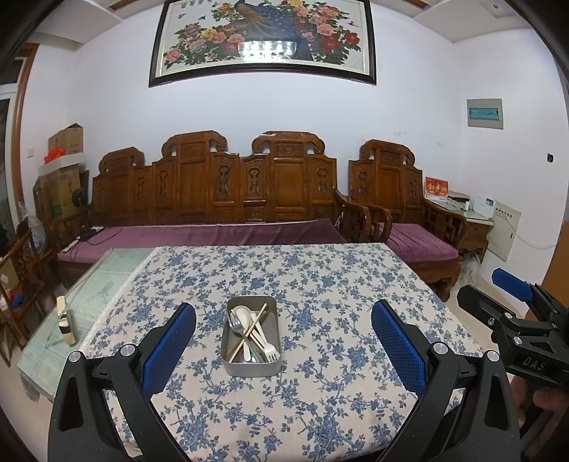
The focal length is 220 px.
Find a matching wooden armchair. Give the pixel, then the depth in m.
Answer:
(402, 213), 1.603 m

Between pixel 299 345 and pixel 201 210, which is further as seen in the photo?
pixel 201 210

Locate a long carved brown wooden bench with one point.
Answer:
(221, 199)

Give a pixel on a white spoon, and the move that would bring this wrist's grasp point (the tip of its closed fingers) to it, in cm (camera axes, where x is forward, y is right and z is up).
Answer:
(244, 315), offset (38.5, -9.9, -14.7)

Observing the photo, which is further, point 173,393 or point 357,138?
point 357,138

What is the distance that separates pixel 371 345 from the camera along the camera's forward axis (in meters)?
0.451

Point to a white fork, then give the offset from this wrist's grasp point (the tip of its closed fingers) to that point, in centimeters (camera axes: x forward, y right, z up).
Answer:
[270, 352], offset (28.4, -2.8, -19.5)

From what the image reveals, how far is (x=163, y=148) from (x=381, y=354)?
1.783 m

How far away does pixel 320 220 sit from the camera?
60.21 inches

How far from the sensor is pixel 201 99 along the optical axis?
1288mm

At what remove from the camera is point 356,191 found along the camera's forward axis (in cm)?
157.2

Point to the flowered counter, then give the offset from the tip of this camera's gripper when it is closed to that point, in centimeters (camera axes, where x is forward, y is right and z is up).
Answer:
[320, 284], offset (55.4, 11.7, -10.3)

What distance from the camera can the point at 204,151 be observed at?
141.6 centimetres

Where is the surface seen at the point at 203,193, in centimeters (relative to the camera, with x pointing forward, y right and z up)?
(148.1, -58.3, 35.3)

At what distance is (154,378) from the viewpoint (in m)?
0.063

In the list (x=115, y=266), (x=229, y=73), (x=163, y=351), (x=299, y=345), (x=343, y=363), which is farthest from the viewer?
(x=229, y=73)

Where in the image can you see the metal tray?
(251, 359)

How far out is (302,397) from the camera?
340 millimetres

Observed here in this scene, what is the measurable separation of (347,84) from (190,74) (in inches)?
47.13

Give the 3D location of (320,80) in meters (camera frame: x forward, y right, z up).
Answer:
(1.294, 0.272, 1.203)

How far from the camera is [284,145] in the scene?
4.774 ft

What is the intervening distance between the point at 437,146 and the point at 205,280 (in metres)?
2.094

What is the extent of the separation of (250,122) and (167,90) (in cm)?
76.1
